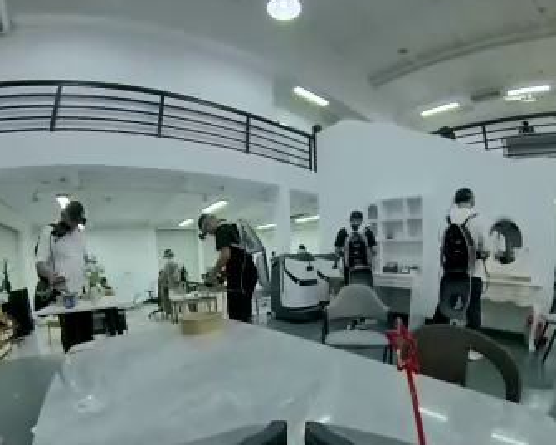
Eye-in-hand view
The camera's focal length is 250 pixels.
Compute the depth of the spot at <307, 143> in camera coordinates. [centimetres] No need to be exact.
551 centimetres

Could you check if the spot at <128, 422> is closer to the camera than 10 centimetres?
no

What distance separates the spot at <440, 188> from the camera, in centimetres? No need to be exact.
325 centimetres

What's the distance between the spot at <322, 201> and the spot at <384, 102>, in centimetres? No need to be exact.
471 centimetres

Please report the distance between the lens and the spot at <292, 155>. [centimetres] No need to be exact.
528 centimetres

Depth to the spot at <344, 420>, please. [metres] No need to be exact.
0.29 metres

